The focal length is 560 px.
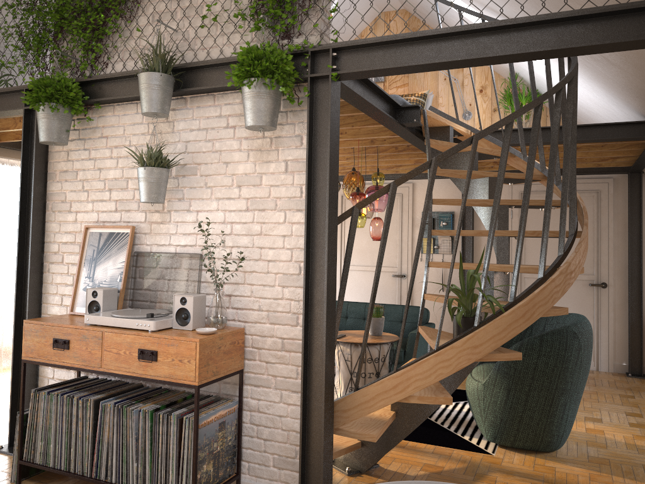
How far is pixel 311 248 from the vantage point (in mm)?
3022

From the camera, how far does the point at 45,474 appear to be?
3.42 metres

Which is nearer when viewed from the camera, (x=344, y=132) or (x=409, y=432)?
(x=409, y=432)

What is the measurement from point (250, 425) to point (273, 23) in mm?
2279

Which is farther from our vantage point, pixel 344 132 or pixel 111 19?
pixel 344 132

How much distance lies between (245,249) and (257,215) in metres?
0.21

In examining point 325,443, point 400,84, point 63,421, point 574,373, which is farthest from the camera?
point 400,84

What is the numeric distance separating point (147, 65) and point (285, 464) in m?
2.43

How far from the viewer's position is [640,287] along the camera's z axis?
6460 mm

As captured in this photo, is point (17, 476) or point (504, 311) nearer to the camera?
point (504, 311)

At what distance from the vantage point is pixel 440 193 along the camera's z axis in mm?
7544

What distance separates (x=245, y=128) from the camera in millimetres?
3279

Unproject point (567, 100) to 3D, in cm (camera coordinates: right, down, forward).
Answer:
(154, -74, 350)

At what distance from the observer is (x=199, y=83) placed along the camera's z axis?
11.1 ft

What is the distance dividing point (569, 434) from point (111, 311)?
3.54m

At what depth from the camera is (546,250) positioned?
3.19 meters

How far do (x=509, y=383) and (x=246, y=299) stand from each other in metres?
2.01

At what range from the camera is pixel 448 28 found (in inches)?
109

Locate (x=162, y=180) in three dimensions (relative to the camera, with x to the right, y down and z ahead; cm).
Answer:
(-94, -22, 327)

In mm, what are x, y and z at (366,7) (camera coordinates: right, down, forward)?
(610, -2890, 7670)

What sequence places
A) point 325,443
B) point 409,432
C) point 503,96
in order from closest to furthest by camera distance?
1. point 325,443
2. point 409,432
3. point 503,96

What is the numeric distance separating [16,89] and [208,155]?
1.69m

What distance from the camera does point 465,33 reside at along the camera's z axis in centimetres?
272
